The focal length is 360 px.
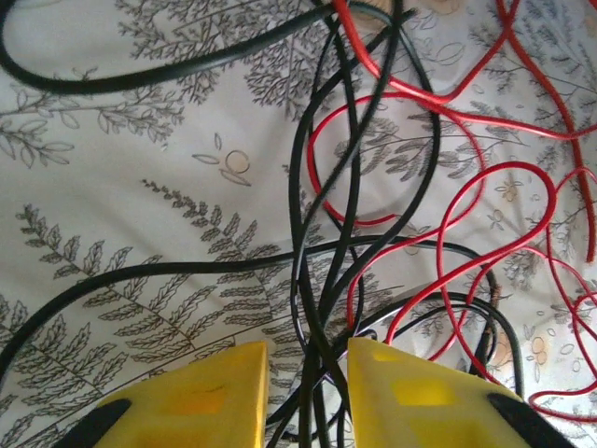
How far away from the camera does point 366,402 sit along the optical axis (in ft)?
0.233

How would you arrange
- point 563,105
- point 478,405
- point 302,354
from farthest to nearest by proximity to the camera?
point 563,105
point 302,354
point 478,405

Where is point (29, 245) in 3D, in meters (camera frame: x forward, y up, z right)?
(0.089, -0.005, -0.067)

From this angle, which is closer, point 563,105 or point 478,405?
point 478,405

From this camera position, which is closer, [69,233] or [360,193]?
[69,233]

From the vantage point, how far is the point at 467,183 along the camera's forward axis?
0.152 metres

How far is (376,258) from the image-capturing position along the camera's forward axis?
0.425 ft

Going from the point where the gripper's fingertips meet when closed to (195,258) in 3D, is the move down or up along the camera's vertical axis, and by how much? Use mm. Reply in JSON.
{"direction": "up", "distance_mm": 25}

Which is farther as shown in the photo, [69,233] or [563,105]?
[563,105]

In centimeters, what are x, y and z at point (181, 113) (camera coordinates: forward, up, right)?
(10.7, 3.3, -3.6)

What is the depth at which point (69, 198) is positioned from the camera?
0.305 feet

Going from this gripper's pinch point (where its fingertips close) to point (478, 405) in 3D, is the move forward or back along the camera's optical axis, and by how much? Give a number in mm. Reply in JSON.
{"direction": "back", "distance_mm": 33}

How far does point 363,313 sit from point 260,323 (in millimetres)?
38

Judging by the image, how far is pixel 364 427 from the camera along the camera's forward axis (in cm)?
7.5

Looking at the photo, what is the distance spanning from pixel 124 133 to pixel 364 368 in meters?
0.087

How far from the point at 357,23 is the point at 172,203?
3.83 inches

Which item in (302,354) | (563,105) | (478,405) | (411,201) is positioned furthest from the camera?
(563,105)

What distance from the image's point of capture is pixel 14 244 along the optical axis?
0.287ft

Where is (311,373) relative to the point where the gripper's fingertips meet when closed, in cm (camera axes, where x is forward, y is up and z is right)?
(1.2, -0.9, 0.1)

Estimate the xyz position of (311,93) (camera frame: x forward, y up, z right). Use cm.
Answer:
(12.6, 4.5, 0.3)

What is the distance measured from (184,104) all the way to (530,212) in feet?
0.529

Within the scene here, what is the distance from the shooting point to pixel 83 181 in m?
0.095

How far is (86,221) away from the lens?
0.094 metres

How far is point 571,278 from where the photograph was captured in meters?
0.183

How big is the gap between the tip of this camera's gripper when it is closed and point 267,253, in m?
0.035

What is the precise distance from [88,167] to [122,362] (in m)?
0.052

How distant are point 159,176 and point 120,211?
14mm
